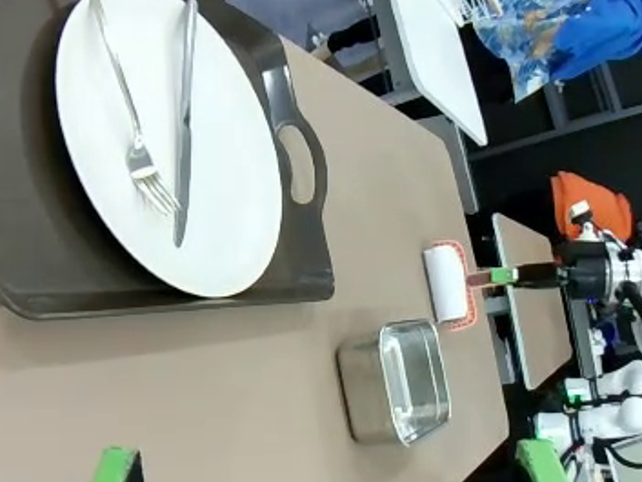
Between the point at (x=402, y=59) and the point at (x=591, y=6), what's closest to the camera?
point at (x=402, y=59)

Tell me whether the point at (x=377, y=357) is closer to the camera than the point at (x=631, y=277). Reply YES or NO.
YES

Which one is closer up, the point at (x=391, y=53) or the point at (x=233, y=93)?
point at (x=233, y=93)

